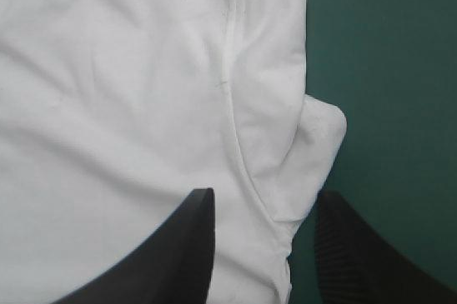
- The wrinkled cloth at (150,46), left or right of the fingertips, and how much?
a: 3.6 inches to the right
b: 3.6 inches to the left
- b
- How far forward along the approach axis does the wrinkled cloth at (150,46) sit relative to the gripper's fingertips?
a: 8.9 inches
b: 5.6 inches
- a
